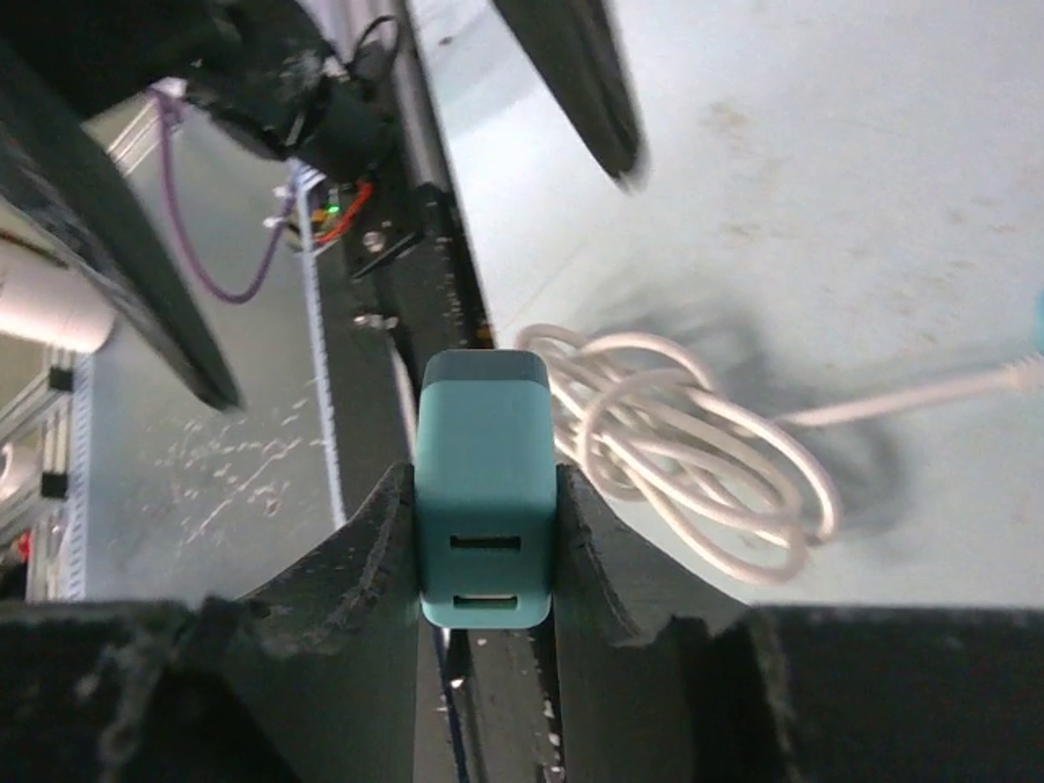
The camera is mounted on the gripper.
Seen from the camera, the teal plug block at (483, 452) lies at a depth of 12.6 cm.
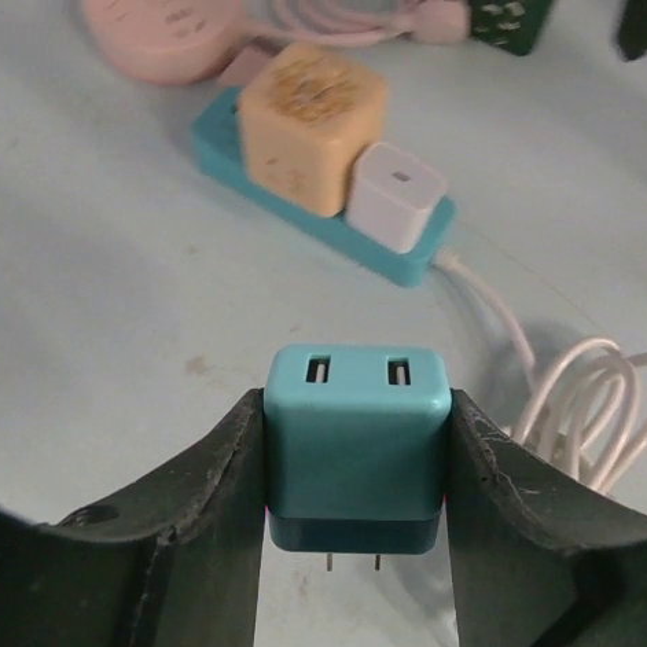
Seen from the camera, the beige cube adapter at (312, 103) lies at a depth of 27.5 cm.
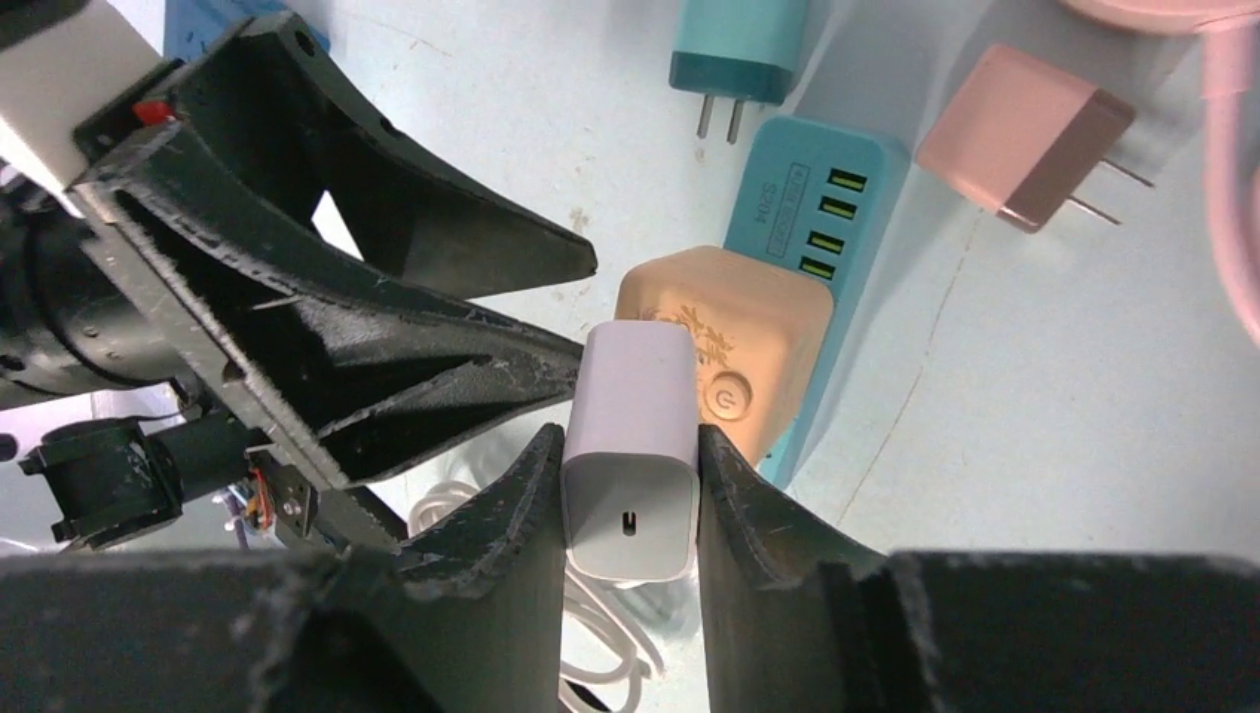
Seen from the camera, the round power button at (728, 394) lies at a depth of 18.5 cm.
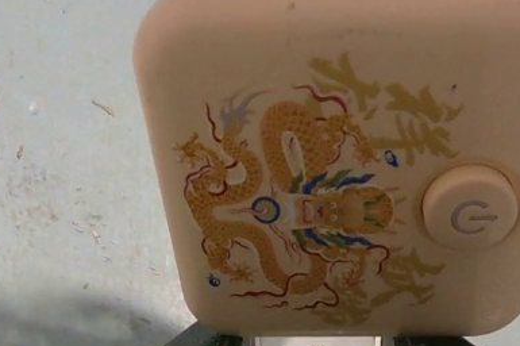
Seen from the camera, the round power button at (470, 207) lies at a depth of 7.9 cm.
